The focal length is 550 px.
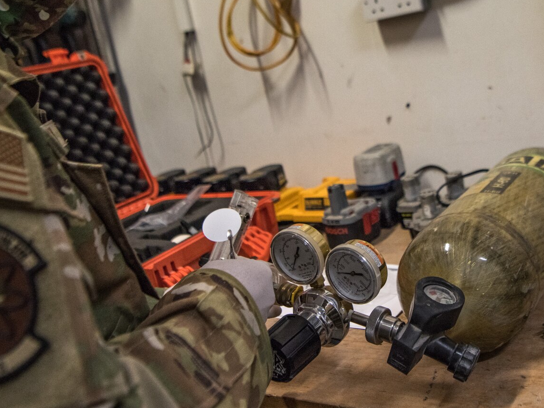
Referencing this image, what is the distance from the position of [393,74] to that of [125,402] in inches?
43.1

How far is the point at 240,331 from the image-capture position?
62 cm

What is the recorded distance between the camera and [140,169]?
4.92 feet

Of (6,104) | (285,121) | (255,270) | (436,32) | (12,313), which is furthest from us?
(285,121)

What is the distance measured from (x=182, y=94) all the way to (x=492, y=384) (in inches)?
53.4

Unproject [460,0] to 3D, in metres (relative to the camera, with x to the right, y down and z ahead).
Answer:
(0.44, -0.48, 1.21)

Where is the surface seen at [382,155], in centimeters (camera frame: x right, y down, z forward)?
(27, -12, 129)

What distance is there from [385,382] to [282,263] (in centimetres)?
22

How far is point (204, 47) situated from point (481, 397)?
1.31m

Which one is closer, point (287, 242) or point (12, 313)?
point (12, 313)

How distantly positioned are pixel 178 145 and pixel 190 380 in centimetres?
137

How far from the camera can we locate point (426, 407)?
0.67 meters

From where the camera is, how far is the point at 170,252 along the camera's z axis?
1.09 meters

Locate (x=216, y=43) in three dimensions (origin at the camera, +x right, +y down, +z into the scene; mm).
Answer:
(-160, -475, 1639)

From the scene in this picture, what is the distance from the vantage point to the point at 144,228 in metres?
1.23

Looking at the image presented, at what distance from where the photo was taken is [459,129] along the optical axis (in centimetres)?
133

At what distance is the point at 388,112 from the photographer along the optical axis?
4.65ft

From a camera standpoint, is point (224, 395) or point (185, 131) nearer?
point (224, 395)

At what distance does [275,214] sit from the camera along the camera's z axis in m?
1.33

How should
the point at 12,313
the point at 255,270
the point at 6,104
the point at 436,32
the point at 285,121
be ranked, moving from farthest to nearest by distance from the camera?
the point at 285,121
the point at 436,32
the point at 255,270
the point at 6,104
the point at 12,313

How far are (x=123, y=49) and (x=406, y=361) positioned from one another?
5.01 ft

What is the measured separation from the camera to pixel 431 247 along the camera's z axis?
0.78m

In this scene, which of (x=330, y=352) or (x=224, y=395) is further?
(x=330, y=352)
